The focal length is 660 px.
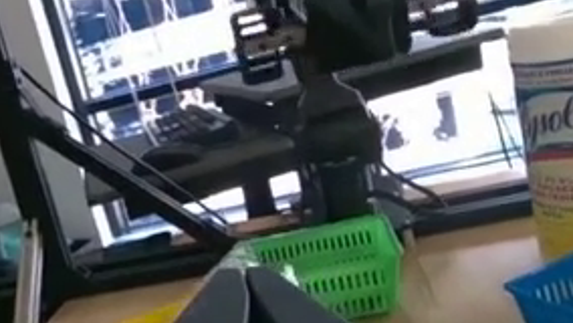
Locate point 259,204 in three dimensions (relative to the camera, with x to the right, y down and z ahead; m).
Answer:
(-0.049, 0.072, 1.093)

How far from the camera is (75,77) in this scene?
11.714ft

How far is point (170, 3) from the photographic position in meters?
3.454

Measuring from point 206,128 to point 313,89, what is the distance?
0.516m

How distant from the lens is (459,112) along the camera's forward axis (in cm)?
327.7

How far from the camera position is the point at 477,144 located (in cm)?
329.9

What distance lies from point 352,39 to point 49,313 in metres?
0.494

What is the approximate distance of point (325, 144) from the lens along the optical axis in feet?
2.298

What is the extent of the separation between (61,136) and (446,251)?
43.8 cm

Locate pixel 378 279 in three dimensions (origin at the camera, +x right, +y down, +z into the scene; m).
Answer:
(0.075, 0.100, 0.569)

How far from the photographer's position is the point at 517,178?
807mm

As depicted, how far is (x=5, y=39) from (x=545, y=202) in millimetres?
582

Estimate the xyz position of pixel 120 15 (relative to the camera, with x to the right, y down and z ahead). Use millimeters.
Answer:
(-913, -799, 3485)

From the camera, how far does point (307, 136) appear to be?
70.5 cm

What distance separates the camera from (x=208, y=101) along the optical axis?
1.422 m

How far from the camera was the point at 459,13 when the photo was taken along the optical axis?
519 millimetres

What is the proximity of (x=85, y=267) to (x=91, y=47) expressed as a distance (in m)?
2.965
